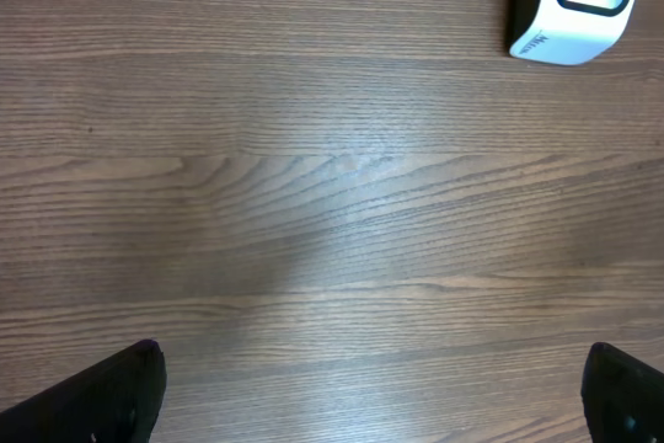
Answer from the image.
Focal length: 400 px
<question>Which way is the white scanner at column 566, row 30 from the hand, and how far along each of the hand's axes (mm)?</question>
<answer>171mm to the right, then 71mm up, then 313mm forward.</answer>
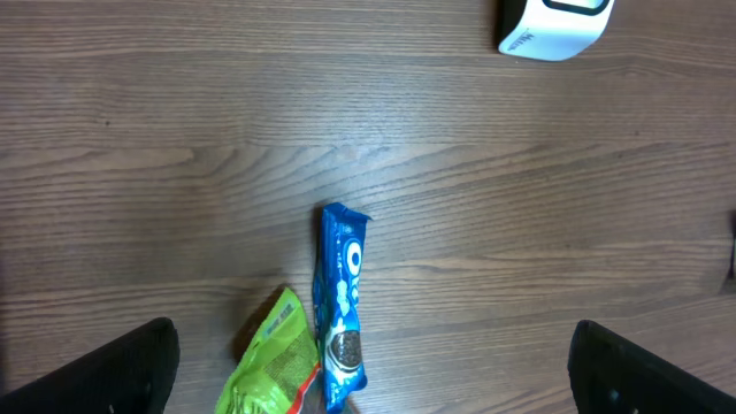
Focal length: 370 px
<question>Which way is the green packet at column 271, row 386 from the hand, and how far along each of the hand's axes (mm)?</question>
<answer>79mm to the left, then 191mm down, then 135mm forward.</answer>
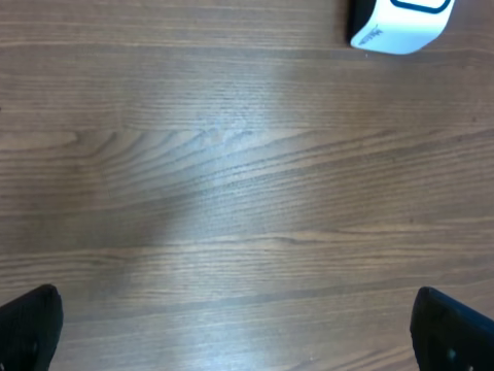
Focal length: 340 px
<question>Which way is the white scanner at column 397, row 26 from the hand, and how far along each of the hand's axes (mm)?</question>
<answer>172mm to the right, then 70mm up, then 314mm forward.</answer>
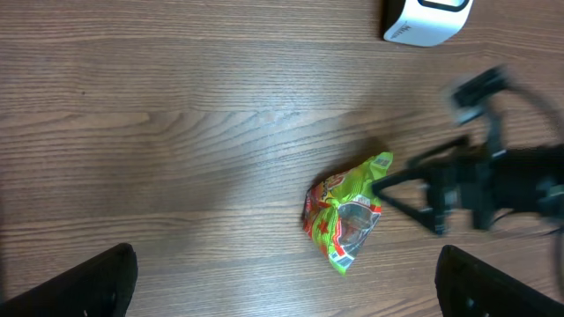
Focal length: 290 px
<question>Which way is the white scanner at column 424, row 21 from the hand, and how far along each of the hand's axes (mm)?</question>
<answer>171mm to the right, then 71mm up, then 314mm forward.</answer>
